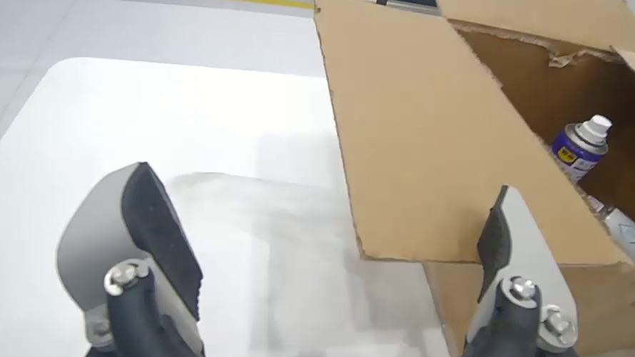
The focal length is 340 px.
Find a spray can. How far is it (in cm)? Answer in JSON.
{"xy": [581, 146], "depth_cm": 31.3}
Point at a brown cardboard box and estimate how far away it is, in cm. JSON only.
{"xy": [451, 107], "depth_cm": 18.4}
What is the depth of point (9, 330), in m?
0.206
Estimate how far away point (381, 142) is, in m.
0.154
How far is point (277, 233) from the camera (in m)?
0.300
